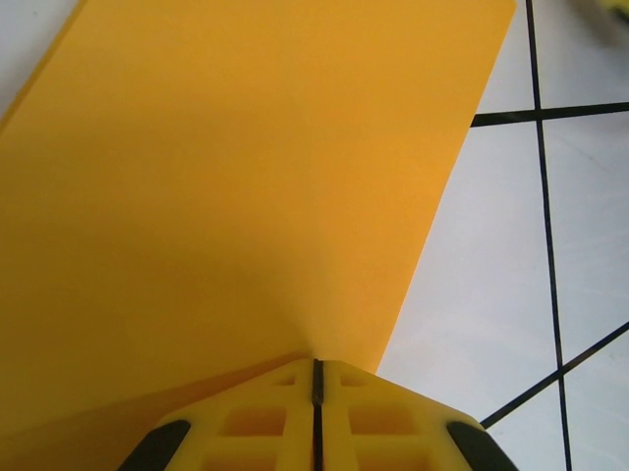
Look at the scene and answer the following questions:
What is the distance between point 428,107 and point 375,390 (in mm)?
80

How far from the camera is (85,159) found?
0.229 ft

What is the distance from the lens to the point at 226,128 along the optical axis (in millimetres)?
82

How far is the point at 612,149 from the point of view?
0.549ft

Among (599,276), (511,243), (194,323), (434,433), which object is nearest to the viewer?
(434,433)

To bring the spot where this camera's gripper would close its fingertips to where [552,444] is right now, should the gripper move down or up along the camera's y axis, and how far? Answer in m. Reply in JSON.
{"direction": "down", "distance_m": 0.047}

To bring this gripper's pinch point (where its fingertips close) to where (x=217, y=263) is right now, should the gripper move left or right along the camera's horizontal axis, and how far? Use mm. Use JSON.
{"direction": "left", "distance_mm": 22}

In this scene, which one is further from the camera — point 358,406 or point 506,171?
point 506,171

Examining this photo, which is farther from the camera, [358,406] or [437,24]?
[437,24]

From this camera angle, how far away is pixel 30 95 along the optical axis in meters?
0.07

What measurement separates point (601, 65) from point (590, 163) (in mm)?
42

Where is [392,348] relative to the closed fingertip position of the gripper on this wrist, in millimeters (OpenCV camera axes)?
(21, -3, 16)

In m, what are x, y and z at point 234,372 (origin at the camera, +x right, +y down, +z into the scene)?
(-0.017, 0.030, 0.086)

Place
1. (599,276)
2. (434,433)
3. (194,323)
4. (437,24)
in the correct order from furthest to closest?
(599,276), (437,24), (194,323), (434,433)

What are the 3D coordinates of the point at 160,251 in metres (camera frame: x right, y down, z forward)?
(-0.030, 0.003, 0.077)

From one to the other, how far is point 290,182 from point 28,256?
2.07 inches

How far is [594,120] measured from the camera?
159mm

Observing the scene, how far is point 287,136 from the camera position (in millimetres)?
90

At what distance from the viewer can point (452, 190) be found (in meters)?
0.12

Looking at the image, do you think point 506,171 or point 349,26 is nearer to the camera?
point 349,26

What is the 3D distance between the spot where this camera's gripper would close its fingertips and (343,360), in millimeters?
9

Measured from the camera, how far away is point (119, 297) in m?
0.07

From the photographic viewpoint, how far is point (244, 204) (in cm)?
8.5

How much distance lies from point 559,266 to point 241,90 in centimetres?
13.7

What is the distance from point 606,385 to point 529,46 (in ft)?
0.49

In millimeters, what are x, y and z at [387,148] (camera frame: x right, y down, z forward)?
(20, -24, 105)

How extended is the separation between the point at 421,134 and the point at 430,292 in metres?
0.05
